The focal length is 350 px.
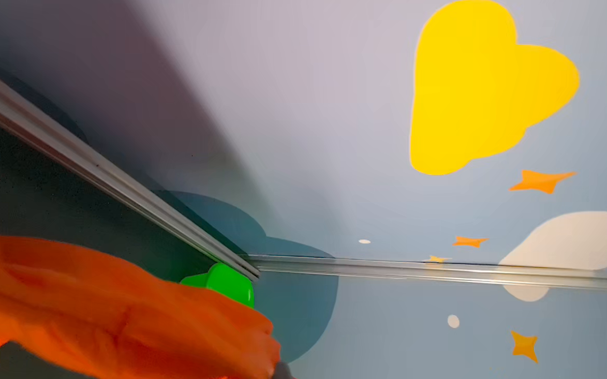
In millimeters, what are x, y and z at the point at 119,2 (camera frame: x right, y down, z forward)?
(-147, -139, 252)

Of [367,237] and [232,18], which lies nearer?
[232,18]

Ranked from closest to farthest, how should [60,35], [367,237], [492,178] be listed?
[60,35], [492,178], [367,237]

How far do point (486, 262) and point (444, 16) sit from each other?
25.21 inches

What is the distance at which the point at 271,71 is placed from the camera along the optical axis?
312mm

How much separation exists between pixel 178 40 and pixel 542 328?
83.6 centimetres

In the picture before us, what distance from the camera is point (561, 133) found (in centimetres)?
37.1

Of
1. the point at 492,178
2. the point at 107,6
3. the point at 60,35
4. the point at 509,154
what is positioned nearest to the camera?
the point at 107,6

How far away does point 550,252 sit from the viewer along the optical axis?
0.683 meters

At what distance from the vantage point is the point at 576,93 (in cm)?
32.2

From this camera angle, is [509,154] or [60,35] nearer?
[60,35]

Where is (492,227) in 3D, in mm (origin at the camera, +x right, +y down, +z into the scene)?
(300, 54, 599)

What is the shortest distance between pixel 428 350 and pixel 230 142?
2.043 feet

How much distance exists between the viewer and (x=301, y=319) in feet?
2.831

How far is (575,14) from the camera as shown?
25.2 centimetres

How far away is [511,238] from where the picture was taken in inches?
25.18

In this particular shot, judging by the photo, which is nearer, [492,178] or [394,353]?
[492,178]

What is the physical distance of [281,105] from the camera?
1.169 feet

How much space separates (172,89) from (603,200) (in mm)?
553

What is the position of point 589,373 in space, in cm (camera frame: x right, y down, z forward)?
(52.3, 31.3, 72.7)

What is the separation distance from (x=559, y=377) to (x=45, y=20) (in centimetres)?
96.0

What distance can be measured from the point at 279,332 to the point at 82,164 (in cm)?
60.8

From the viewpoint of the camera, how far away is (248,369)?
93 millimetres
